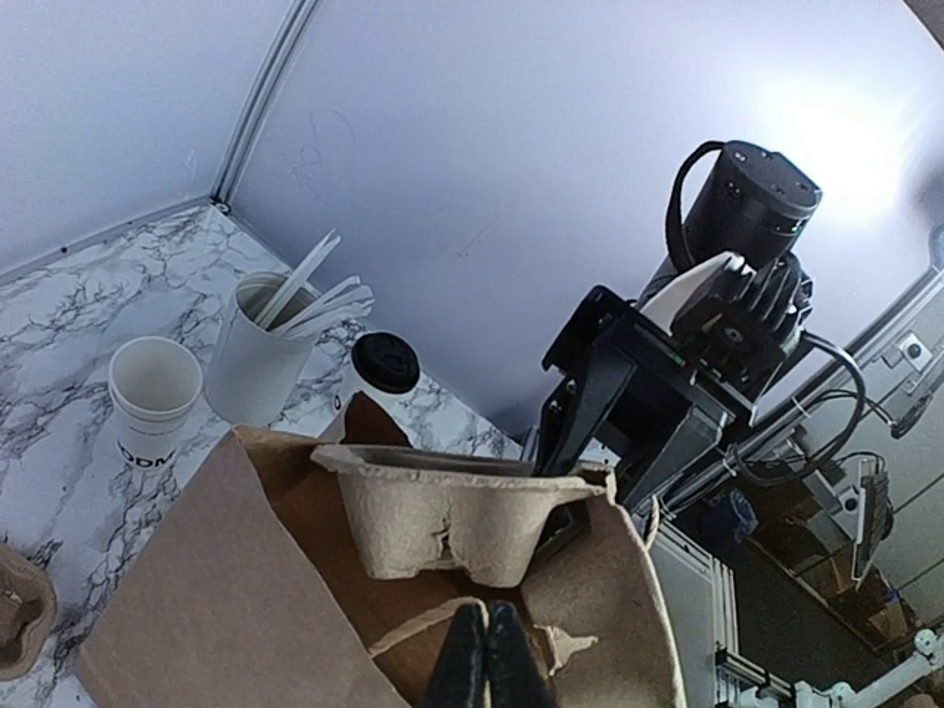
- Checking: how far is the lidless white cup at 155,376 from my camera right now?
(A) 563 mm
(B) 379 mm
- (B) 379 mm
- If you stretched a string from the black lid at 385,360 straight to the lidless white cup at 155,376, how long would it be?
(A) 51 mm
(B) 89 mm
(C) 155 mm
(D) 269 mm
- (D) 269 mm
- Can I get the width of the black lid?
(A) 42 mm
(B) 85 mm
- (B) 85 mm
- Estimate how far from the lens the black lid is.
(A) 1211 mm
(B) 133 mm
(C) 278 mm
(D) 580 mm
- (D) 580 mm
